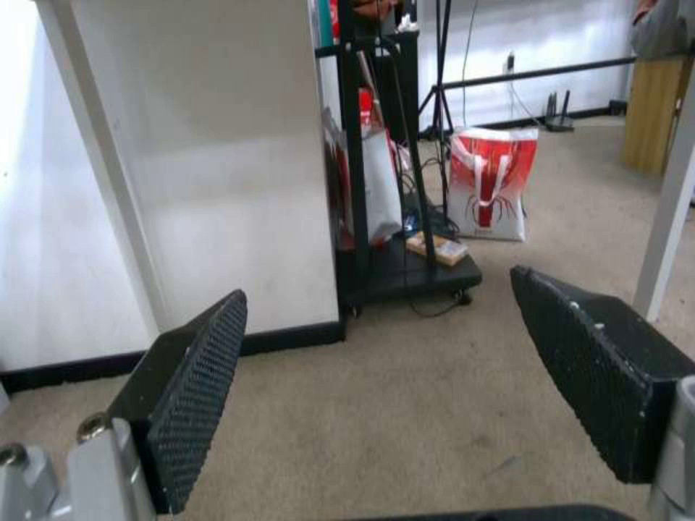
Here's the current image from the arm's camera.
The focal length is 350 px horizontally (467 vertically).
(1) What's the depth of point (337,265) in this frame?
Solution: 1.145 meters
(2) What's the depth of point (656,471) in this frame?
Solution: 0.075 meters
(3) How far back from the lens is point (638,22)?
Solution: 1.730 meters
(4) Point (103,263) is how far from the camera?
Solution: 0.871 meters
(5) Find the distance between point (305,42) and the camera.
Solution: 0.748 meters
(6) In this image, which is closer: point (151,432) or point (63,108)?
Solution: point (151,432)
